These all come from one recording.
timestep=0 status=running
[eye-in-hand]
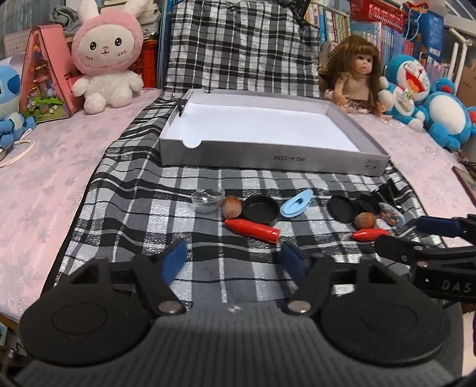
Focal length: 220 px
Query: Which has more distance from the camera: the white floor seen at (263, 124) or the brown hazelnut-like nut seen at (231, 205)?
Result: white floor
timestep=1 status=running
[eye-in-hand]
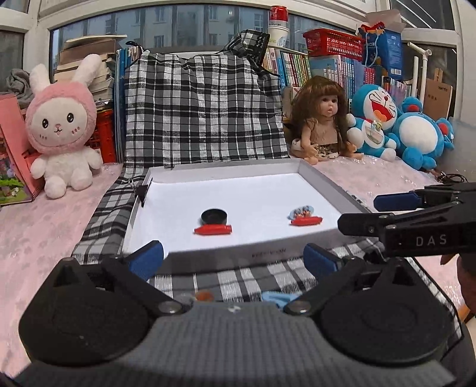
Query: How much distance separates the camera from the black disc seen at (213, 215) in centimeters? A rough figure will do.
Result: 29
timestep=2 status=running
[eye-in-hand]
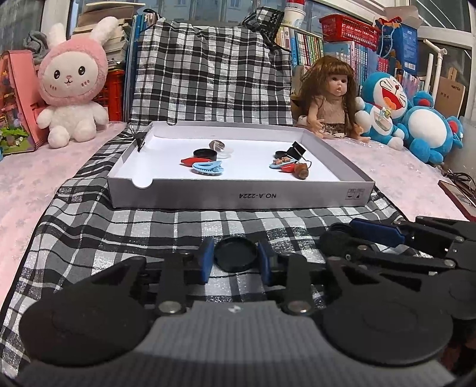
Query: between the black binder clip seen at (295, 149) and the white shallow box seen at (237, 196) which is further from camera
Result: black binder clip
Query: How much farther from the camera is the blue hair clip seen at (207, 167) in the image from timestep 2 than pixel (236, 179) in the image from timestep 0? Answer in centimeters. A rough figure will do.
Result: 4
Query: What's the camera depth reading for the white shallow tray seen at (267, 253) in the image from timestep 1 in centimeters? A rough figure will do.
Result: 22
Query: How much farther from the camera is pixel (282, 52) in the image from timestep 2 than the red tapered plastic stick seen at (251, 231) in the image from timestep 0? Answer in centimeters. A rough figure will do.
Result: 31
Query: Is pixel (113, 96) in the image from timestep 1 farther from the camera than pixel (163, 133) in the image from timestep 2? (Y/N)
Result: Y
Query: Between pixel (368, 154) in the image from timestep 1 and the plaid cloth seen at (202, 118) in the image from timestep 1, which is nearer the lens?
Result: plaid cloth seen at (202, 118) in the image from timestep 1
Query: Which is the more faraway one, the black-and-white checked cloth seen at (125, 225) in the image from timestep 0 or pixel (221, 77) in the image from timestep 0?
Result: pixel (221, 77) in the image from timestep 0
